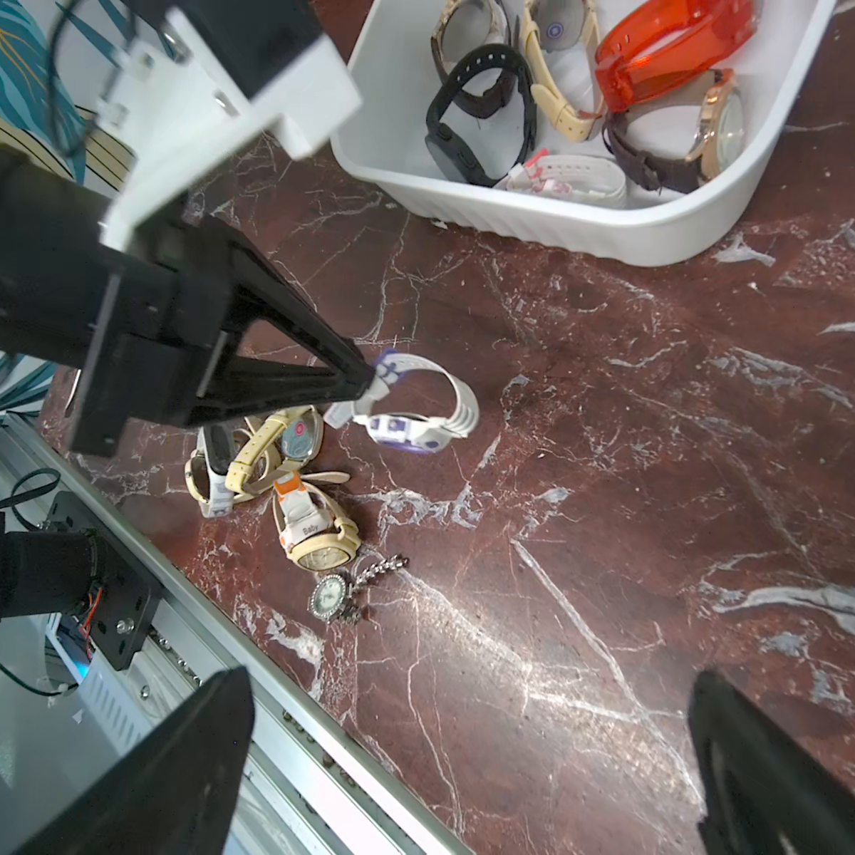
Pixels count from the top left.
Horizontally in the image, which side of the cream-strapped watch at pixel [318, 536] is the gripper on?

right

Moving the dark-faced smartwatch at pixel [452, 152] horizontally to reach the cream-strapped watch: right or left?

left

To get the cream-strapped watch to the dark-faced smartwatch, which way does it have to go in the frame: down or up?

up

